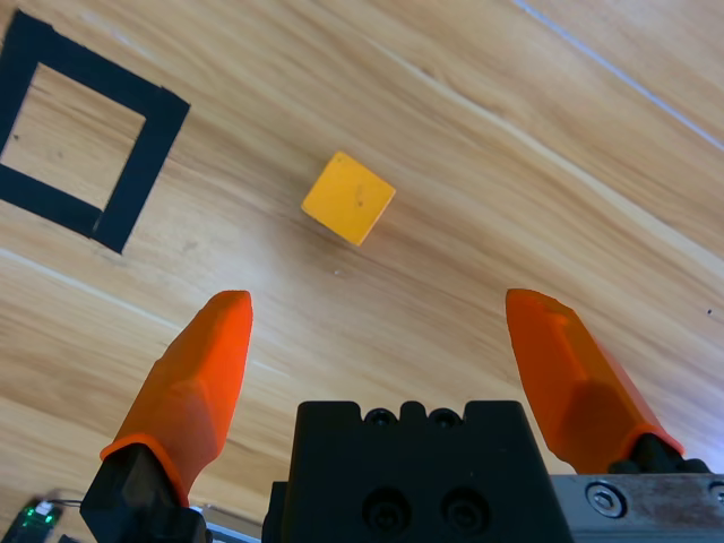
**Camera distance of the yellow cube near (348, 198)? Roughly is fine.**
25 cm.

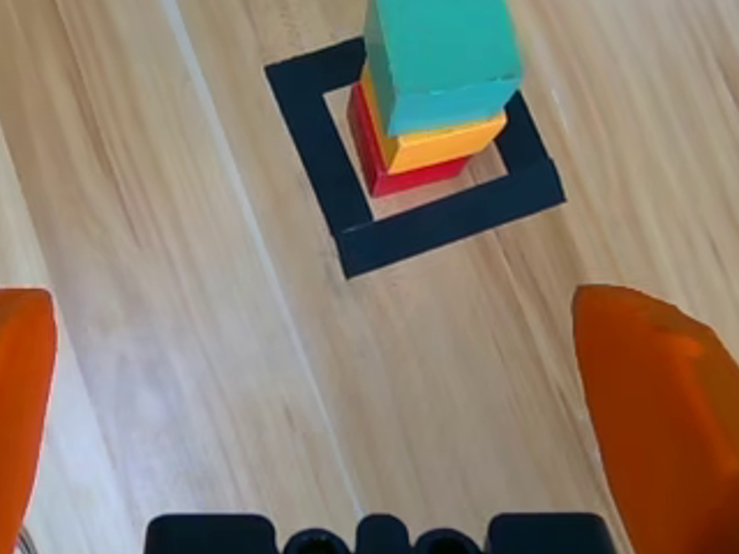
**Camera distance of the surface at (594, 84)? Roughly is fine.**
41 cm.

